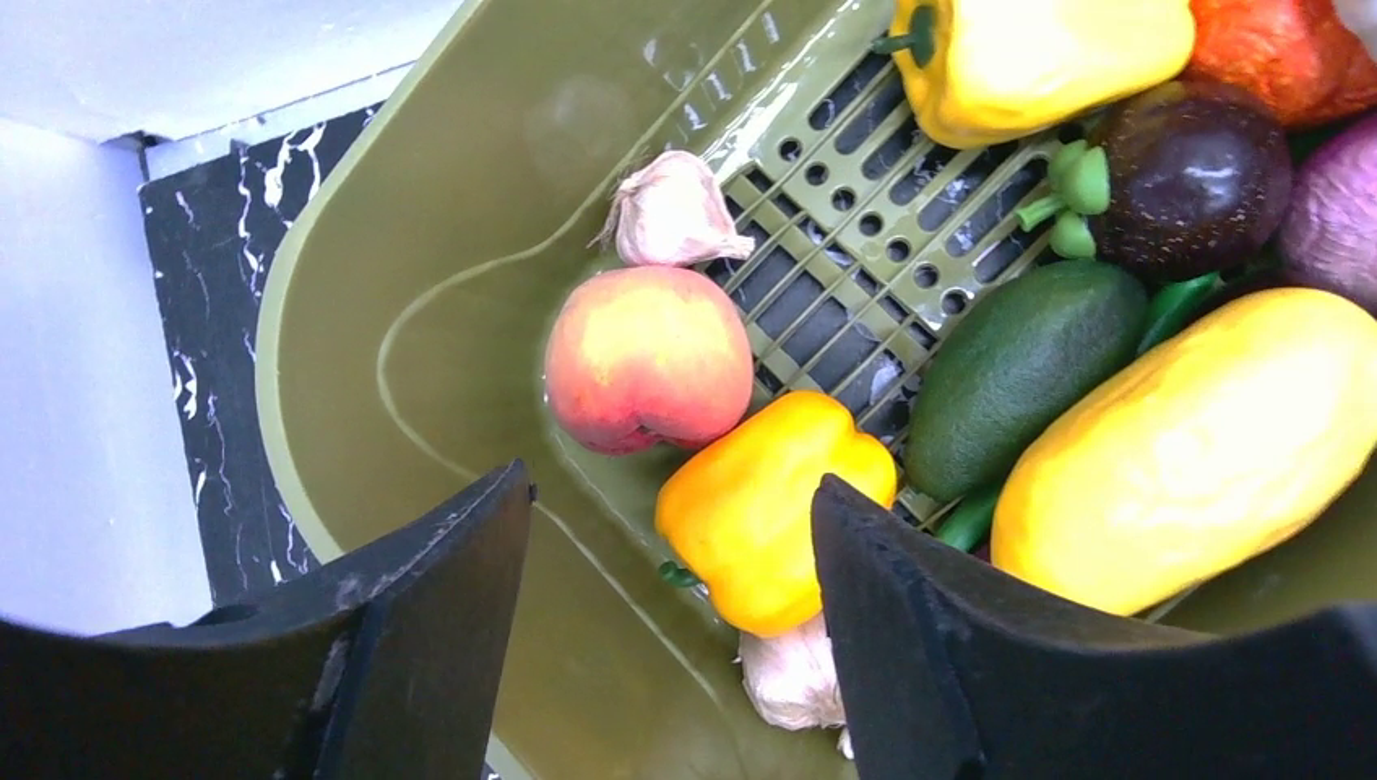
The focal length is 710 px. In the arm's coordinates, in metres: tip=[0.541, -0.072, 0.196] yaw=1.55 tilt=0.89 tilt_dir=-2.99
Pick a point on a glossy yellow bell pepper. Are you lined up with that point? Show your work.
Glossy yellow bell pepper: at (733, 504)
Going straight down, the gripper lands at: (731, 449)
Gap right in the image ≈ 0.001 m
Gap up in the image ≈ -0.018 m
Image right, in the arm's axes = (cos(yaw), sin(yaw)) = (cos(1.55), sin(1.55)) = (0.021, 1.000)
Image up, in the arm's axes = (-sin(yaw), cos(yaw)) = (-1.000, 0.021)
Move = gap right × image right + gap up × image up = 0.001 × (0.021, 1.000) + (-0.018) × (-1.000, 0.021) = (0.018, 0.001) m
Goal = tip + move = (0.541, -0.072) + (0.018, 0.001) = (0.559, -0.071) m
Distance to move = √(0.018² + 0.001²) = 0.018 m
Lined up (within 0.02 m)? 0.018 < 0.02, so yes
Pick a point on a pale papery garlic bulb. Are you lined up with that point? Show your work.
Pale papery garlic bulb: at (671, 228)
Going straight down, the gripper lands at: (731, 449)
Gap right in the image ≈ -0.026 m
Gap up in the image ≈ 0.082 m
Image right, in the arm's axes = (cos(yaw), sin(yaw)) = (cos(1.55), sin(1.55)) = (0.021, 1.000)
Image up, in the arm's axes = (-sin(yaw), cos(yaw)) = (-1.000, 0.021)
Move = gap right × image right + gap up × image up = -0.026 × (0.021, 1.000) + 0.082 × (-1.000, 0.021) = (-0.083, -0.024) m
Goal = tip + move = (0.541, -0.072) + (-0.083, -0.024) = (0.458, -0.096) m
Distance to move = √((-0.083)² + (-0.024)²) = 0.086 m
Lined up (within 0.02 m)? 0.086 ≥ 0.02, so no
